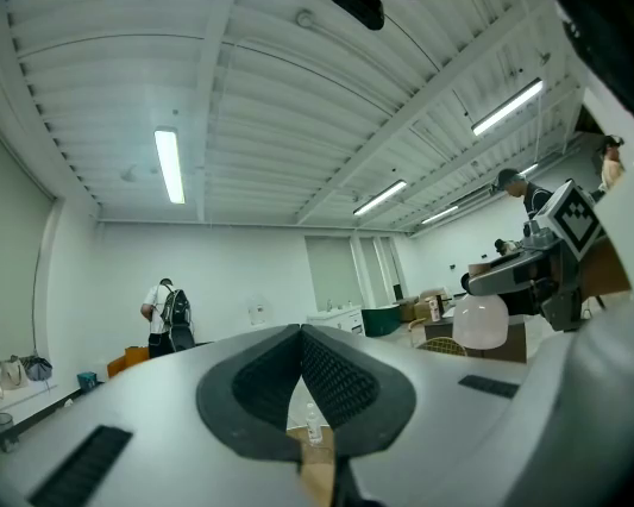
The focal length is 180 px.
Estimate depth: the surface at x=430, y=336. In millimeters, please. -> 1498 mm
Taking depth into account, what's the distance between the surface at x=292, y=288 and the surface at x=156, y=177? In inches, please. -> 121.9 in
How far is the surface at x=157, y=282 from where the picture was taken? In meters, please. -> 2.385 m
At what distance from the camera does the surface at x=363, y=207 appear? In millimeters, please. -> 3434 mm
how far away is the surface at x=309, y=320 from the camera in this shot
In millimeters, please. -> 3629 mm
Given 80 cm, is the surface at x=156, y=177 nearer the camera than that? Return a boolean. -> False
